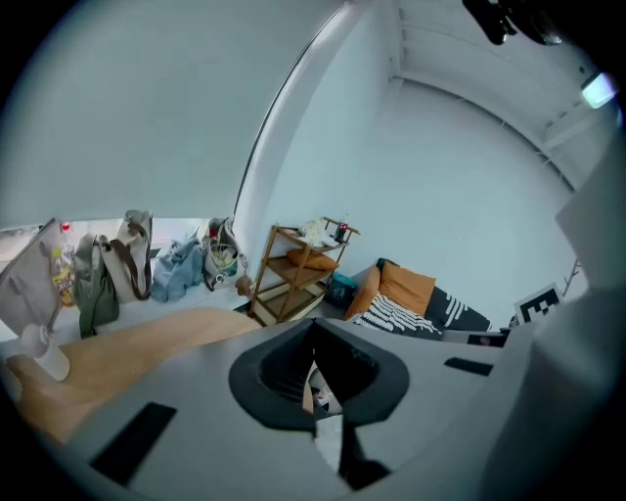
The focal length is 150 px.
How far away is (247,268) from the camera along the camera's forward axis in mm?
807

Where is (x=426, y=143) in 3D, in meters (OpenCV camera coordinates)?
(1.167, -1.044, 1.064)

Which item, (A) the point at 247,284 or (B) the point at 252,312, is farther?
(B) the point at 252,312

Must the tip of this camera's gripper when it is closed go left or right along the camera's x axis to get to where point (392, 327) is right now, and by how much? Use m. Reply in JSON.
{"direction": "right", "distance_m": 0.545}

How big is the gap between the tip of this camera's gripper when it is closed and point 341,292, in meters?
1.40

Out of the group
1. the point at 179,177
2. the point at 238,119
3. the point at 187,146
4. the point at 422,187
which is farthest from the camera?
the point at 422,187

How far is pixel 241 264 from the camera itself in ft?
2.00

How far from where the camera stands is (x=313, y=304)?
3.850 feet

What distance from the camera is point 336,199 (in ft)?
4.38

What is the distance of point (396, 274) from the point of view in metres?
1.22

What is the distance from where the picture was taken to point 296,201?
0.86m

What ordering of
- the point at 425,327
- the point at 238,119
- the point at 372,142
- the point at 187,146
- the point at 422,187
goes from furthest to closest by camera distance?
the point at 372,142 > the point at 422,187 > the point at 425,327 > the point at 238,119 > the point at 187,146

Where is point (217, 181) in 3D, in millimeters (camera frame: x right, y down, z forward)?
(-442, -316, 605)

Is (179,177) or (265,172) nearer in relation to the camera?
(179,177)

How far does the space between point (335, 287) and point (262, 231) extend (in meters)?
0.97

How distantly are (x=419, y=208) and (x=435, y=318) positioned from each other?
1070mm

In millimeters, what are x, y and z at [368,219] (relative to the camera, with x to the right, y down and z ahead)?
(590, -284, 1432)

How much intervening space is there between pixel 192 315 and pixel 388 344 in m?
0.54

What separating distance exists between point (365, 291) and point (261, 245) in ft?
2.35

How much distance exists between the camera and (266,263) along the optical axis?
0.83m

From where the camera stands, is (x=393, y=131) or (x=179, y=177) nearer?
(x=179, y=177)

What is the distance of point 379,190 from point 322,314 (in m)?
1.32

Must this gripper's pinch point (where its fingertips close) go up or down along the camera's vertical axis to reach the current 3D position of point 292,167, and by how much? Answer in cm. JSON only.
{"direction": "up", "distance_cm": 45.4}

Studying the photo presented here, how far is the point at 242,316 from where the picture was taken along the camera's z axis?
18.03 inches

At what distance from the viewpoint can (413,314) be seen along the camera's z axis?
1.03 meters

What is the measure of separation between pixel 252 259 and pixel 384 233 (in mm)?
1235

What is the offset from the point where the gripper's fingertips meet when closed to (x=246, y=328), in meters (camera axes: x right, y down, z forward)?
(-0.213, 0.210, 0.314)
